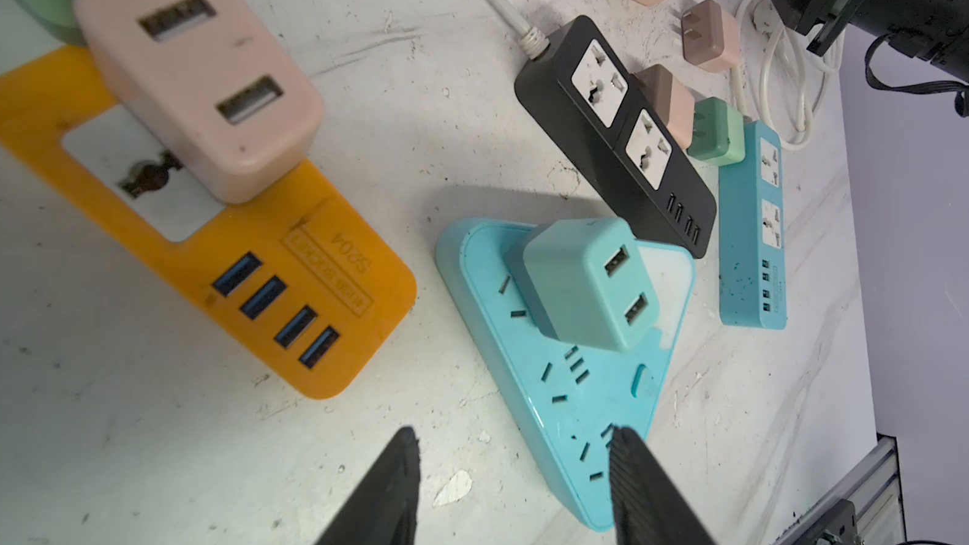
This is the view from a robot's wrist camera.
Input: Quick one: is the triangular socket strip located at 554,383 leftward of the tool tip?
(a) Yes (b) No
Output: (b) No
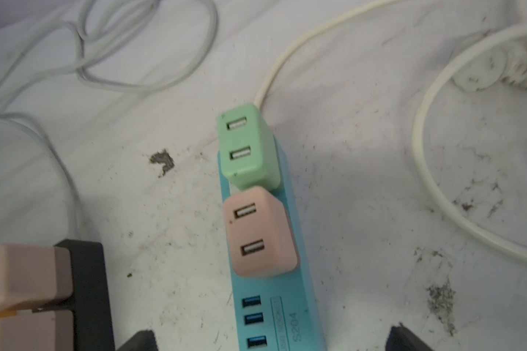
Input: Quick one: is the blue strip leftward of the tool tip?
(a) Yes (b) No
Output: (b) No
